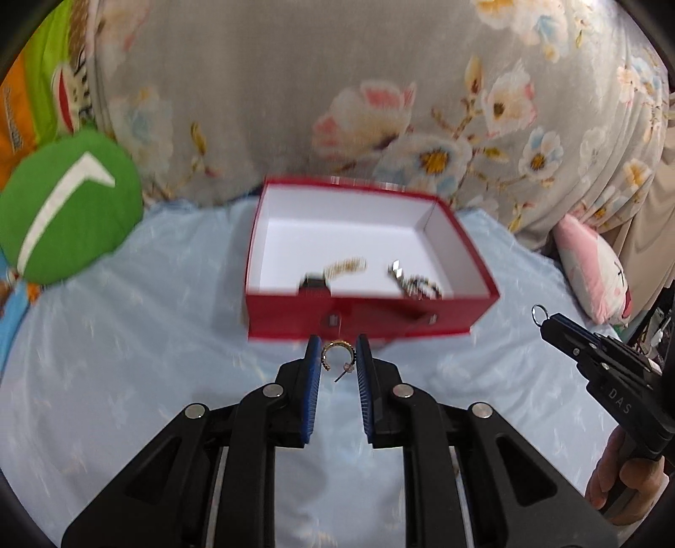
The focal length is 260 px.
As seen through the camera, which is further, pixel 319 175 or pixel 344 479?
pixel 319 175

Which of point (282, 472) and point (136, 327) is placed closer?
point (282, 472)

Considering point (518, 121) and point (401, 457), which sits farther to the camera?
point (518, 121)

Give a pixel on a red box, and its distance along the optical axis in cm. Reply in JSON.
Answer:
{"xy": [359, 323], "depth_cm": 29.9}

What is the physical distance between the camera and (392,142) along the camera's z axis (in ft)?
1.48

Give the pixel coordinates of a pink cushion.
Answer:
(591, 261)

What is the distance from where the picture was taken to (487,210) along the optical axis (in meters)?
0.60

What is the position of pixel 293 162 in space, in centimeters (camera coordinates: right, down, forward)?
(-8.5, -21.5, 46.8)

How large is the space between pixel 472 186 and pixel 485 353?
16.19 inches

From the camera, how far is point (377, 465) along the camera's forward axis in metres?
0.20

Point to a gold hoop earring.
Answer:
(336, 356)

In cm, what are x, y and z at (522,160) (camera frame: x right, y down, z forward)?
(45.2, -27.6, 47.1)

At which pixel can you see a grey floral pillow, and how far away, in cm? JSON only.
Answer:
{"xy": [338, 84], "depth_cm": 34.7}

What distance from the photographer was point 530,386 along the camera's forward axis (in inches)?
11.41

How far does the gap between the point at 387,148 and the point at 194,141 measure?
14.74 inches

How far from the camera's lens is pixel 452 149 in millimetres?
461

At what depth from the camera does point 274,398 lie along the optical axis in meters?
0.07

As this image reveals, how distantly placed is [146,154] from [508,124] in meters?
0.77

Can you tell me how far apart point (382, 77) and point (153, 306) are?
50.1 cm

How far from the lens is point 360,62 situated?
31.5 centimetres

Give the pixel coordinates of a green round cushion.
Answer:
[68, 202]

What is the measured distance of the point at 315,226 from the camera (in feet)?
1.54
